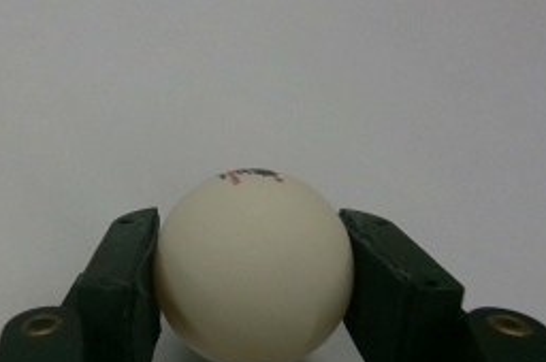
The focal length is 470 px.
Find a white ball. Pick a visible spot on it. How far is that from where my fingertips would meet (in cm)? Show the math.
Where the fingertips would meet: at (247, 245), depth ~ 11.2 cm
White ball: at (252, 254), depth ~ 7.2 cm
Forward = object depth - fingertip depth = 7.2 - 11.2 = -4.0 cm
Right of the fingertips ~ -0.2 cm
Down from the fingertips ~ -0.1 cm
Straight-line distance = sqrt(forward**2 + right**2 + down**2) = sqrt((-4.0)**2 + (-0.2)**2 + (-0.1)**2) = 4.0 cm
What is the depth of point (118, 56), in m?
0.168
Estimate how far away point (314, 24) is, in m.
0.187
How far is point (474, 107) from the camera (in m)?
0.171
